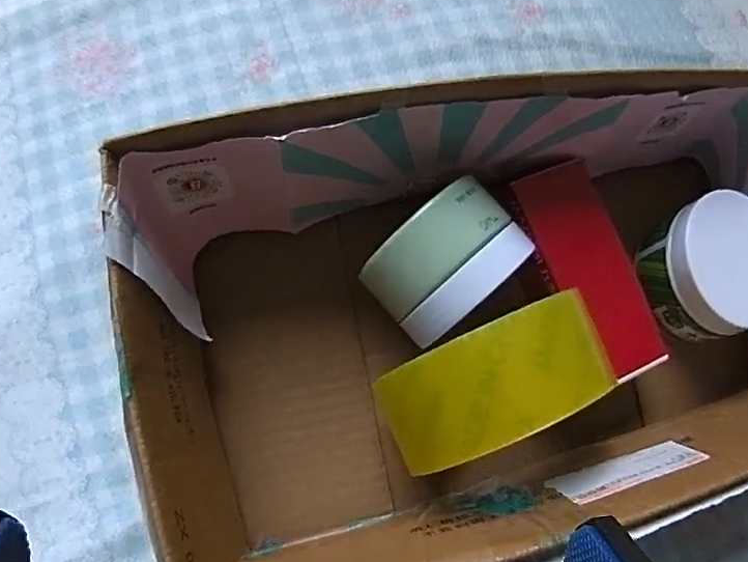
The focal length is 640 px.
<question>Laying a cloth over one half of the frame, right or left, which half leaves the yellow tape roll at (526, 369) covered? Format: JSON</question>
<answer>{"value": "right"}</answer>
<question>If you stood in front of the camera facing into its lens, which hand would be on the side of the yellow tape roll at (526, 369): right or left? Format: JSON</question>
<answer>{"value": "left"}</answer>
